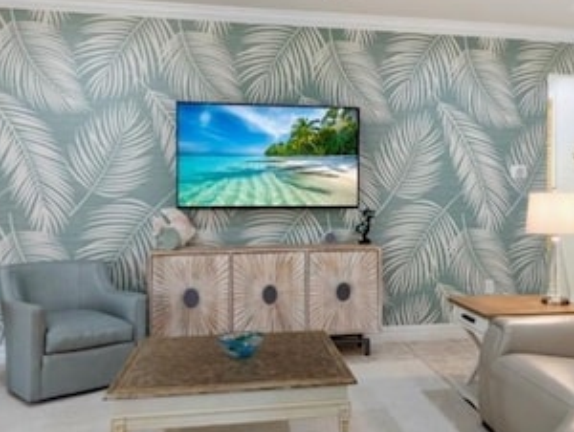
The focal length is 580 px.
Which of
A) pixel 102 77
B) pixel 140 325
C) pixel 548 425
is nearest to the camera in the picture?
pixel 548 425

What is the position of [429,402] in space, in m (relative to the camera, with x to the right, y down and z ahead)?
(0.88, 1.12, 3.44)

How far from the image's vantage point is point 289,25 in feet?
15.6

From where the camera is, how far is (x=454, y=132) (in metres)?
4.91

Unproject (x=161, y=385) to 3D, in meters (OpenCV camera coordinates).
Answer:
(-0.50, 0.70, 2.55)

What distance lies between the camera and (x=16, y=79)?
4.64 meters

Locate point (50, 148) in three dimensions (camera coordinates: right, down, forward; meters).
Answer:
(-1.76, -0.53, 4.69)

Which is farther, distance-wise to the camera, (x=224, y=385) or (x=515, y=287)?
(x=515, y=287)

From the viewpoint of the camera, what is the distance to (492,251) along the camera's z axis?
497 cm

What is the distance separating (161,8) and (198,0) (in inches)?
12.9

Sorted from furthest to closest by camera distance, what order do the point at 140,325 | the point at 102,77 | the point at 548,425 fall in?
the point at 102,77
the point at 140,325
the point at 548,425

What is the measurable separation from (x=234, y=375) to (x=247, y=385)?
123mm

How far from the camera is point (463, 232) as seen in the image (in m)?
4.95

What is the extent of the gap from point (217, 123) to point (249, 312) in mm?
1508

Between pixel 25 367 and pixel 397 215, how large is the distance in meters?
2.91

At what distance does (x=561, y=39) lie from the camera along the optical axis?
4.90 metres

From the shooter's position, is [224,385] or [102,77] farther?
[102,77]

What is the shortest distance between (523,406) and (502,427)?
0.31m

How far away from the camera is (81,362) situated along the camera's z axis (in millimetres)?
3754

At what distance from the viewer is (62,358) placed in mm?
3702

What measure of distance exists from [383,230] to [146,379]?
2.77 m

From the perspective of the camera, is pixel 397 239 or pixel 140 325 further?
pixel 397 239

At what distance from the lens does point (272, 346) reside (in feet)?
10.1
